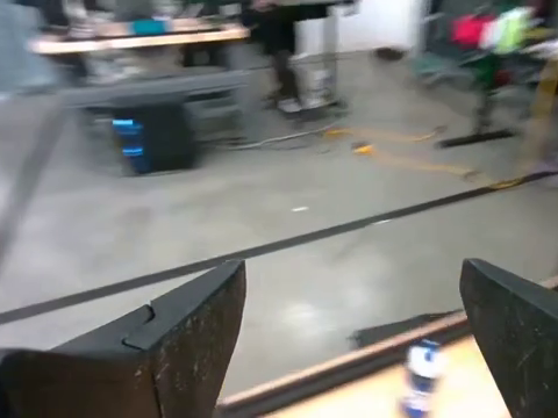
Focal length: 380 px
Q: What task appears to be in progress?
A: Possibly moving the gripper, with nothing visibly held
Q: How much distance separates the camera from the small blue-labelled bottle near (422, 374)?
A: 37.7 centimeters
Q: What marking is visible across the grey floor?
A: Long dark straight lines run across the grey floor.
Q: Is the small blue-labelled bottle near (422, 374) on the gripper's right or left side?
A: right
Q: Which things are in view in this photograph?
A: The view includes two dark gripper fingers, a small white and blue cylindrical item, a grey floor, a black box-shaped object with blue lights, cables, tables and part of a person.
